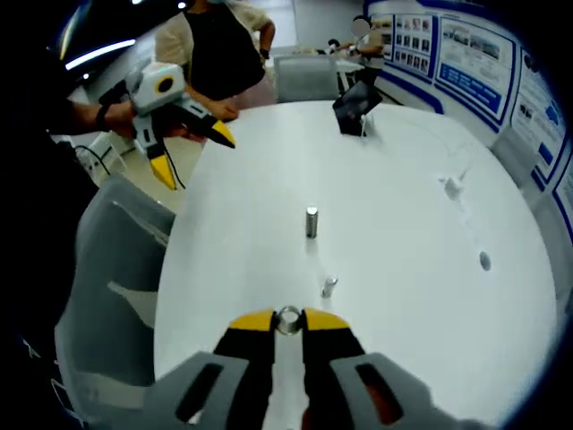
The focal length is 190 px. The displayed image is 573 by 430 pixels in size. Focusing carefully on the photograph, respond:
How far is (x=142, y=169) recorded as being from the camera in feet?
6.49

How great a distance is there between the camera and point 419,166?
358 mm

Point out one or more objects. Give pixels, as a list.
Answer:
- spring [288, 319]

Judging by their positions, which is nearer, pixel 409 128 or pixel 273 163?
pixel 273 163

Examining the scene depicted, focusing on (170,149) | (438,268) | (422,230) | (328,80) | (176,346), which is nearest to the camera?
(176,346)

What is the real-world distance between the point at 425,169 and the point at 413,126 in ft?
0.85

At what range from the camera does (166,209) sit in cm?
32.0

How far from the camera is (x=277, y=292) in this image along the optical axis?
0.768ft

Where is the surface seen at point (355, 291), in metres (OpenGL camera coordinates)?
(0.087, -0.091, -0.224)

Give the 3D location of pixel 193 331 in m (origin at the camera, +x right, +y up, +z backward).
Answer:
(-0.132, -0.152, -0.204)

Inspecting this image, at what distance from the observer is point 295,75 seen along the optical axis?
1025 millimetres

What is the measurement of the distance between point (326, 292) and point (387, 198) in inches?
8.24

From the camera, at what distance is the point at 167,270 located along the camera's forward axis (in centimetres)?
26.1

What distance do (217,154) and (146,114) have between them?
26.9cm

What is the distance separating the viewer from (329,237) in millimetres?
274

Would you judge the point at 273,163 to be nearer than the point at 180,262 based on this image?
No

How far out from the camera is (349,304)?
21.6 cm

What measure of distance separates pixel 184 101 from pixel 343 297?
359mm
